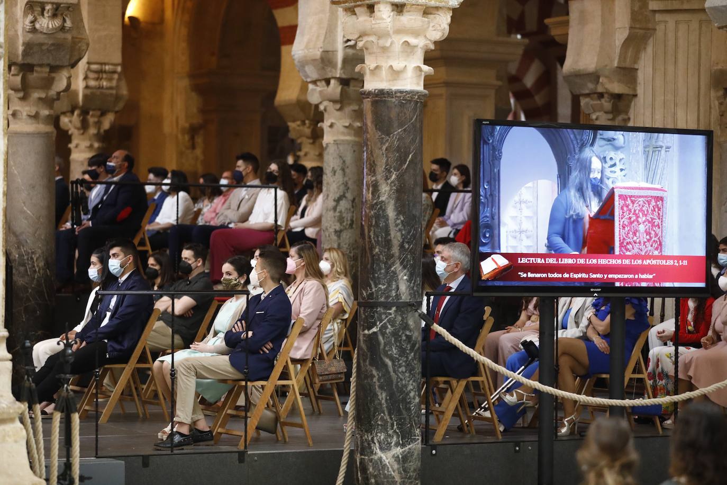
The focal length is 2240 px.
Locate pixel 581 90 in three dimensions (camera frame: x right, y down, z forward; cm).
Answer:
(176, -123, 1814)

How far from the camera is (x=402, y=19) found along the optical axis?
38.0 ft

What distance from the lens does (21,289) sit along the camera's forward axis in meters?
18.1

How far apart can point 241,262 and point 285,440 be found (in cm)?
181

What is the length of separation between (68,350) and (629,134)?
365cm

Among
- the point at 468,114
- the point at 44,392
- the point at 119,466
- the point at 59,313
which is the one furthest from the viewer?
the point at 468,114

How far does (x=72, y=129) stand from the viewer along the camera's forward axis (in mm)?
25103

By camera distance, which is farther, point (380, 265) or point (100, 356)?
point (100, 356)

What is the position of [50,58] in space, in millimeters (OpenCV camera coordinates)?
(-2517, -1478, 18025)

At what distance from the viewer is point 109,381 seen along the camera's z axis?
16077 mm

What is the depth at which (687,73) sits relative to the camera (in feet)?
57.4

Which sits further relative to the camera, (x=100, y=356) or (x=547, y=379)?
(x=100, y=356)

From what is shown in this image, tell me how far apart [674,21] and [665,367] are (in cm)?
393

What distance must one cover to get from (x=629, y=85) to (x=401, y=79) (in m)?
6.40

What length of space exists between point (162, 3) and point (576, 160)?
19542 mm

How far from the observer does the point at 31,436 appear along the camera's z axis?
9894mm

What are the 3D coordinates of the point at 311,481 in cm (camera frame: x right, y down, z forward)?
(-29, 133, 1244)

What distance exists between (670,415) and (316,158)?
10128 mm

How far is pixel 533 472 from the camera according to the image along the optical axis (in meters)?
13.0

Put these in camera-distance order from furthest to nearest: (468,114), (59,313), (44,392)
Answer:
(468,114), (59,313), (44,392)

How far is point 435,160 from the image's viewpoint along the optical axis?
20159 millimetres

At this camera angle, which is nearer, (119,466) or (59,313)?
(119,466)

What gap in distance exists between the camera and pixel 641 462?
1333 centimetres
